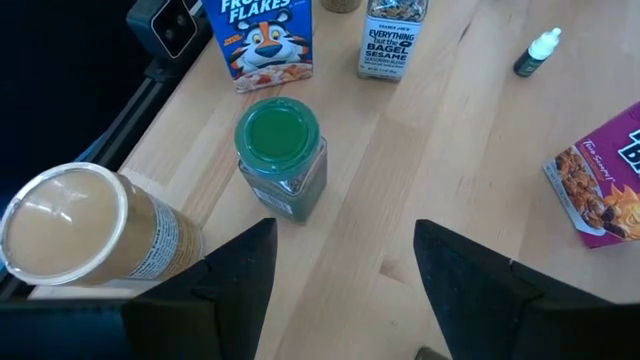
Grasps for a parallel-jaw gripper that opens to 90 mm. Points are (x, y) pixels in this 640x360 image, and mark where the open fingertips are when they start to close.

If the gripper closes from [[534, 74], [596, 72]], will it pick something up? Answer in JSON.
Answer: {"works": false, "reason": "slips"}

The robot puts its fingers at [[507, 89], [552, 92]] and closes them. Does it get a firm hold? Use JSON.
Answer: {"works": false, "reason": "misses"}

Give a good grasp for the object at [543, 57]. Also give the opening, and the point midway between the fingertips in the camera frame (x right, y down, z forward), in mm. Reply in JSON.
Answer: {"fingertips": [[512, 47], [550, 70]], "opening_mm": 39, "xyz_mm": [193, -109, 291]}

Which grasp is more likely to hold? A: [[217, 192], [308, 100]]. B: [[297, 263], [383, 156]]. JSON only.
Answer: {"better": "A", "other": "misses"}

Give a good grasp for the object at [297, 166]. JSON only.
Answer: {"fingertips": [[221, 147], [348, 170]]}

